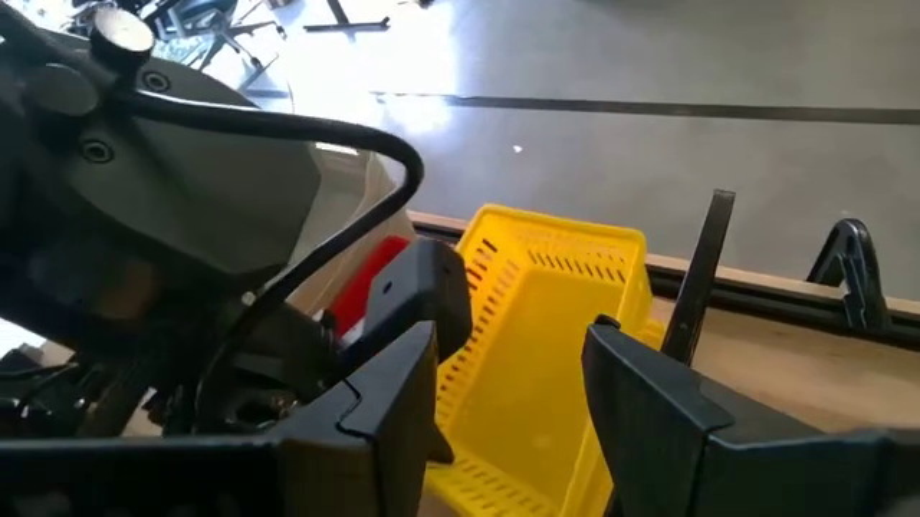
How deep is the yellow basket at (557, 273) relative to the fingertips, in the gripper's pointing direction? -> About 27.0 centimeters along the axis.
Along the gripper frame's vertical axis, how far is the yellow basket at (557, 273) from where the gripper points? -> The gripper should go 9.3 centimeters down.
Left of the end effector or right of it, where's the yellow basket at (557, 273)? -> Going by the photo, right.
